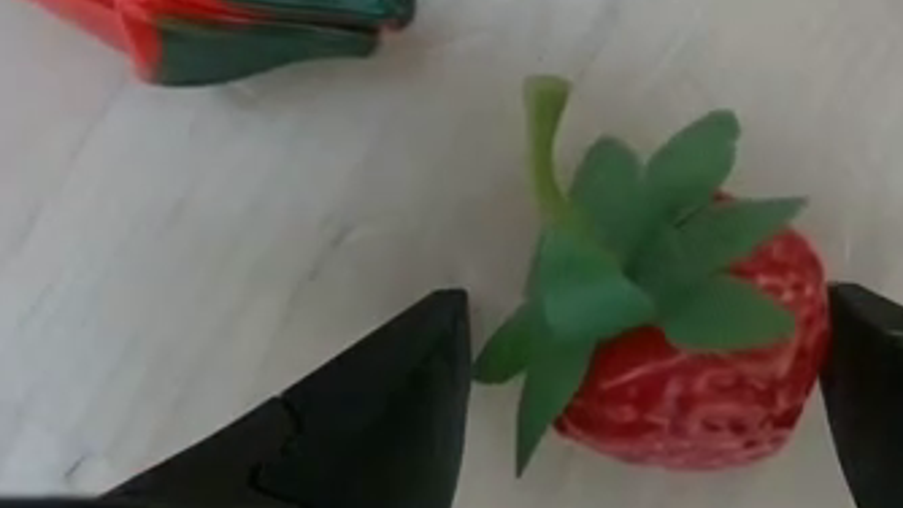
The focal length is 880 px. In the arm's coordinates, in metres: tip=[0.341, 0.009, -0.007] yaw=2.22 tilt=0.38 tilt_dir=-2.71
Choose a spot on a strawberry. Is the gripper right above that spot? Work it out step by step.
Strawberry: pixel (677, 358)
Spot straight below the gripper: (624, 326)
Gap right in the image ≈ 0.001 m
Gap up in the image ≈ 0.001 m
Image right, in the arm's axes = (cos(yaw), sin(yaw)) = (cos(2.22), sin(2.22)) = (-0.605, 0.797)
Image up, in the arm's axes = (-sin(yaw), cos(yaw)) = (-0.797, -0.605)
Move = gap right × image right + gap up × image up = 0.001 × (-0.605, 0.797) + 0.001 × (-0.797, -0.605) = (-0.001, 0.000) m
New position = tip + move = (0.341, 0.009) + (-0.001, 0.000) = (0.340, 0.009) m
Distance to move = √((-0.001)² + 0.000²) = 0.001 m
Lined up (within 0.02 m)? 0.001 < 0.02, so yes
